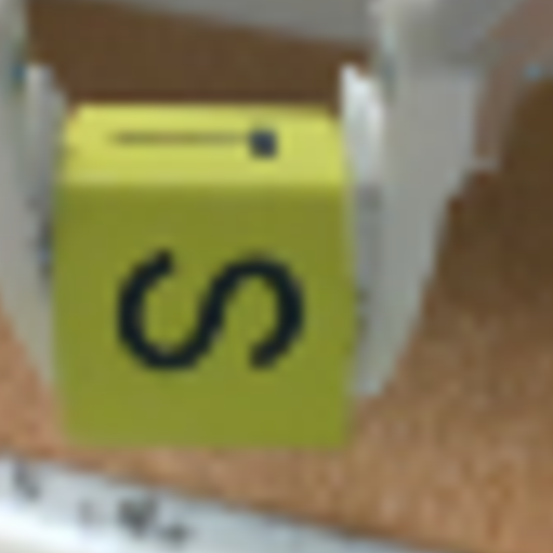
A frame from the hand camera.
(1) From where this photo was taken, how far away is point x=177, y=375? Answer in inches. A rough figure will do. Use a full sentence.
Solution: From the lens, point x=177, y=375 is about 7 in away.
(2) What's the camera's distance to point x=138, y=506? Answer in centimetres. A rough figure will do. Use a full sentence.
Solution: Point x=138, y=506 lies at roughly 24 cm from the camera.
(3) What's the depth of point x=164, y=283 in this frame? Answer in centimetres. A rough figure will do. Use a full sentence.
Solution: Looking through the camera, point x=164, y=283 is about 17 cm away.
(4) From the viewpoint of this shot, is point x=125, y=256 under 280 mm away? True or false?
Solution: True
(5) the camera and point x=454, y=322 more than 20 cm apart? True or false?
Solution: True
